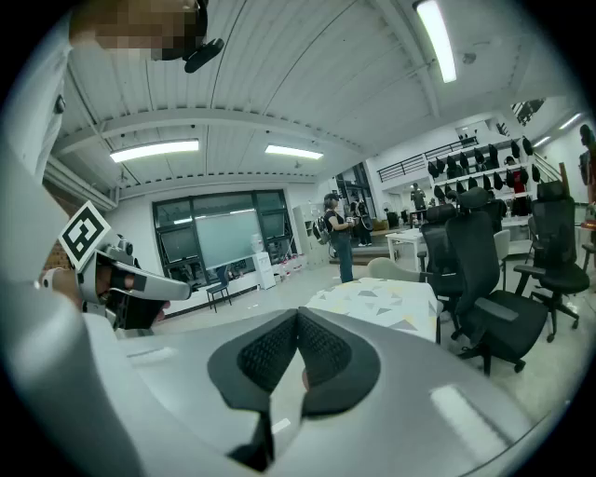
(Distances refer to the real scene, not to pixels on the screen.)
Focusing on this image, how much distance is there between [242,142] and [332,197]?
1.868 metres

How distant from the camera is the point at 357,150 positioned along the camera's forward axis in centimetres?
296.7

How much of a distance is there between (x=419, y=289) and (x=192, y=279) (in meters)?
3.996

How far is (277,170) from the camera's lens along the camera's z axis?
3661 millimetres

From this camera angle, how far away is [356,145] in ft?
9.755

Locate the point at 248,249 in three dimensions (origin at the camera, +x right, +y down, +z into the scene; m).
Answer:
(-1.337, 0.222, 3.657)

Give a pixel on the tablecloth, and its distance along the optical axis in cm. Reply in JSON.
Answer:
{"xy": [377, 301], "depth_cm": 59.5}

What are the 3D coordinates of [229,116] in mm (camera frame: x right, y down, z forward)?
(-863, -1565, 1334)

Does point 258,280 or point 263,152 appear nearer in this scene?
point 263,152

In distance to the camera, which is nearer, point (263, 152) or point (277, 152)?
point (277, 152)

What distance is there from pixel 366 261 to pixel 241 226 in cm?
331.1

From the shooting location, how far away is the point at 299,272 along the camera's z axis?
12.634ft

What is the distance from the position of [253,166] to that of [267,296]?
2977mm

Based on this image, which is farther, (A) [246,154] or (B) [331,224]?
(A) [246,154]

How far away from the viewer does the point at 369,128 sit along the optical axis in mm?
2281

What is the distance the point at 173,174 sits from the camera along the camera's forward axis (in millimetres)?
2231

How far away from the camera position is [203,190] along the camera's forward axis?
2.956 m

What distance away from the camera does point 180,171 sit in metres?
2.248
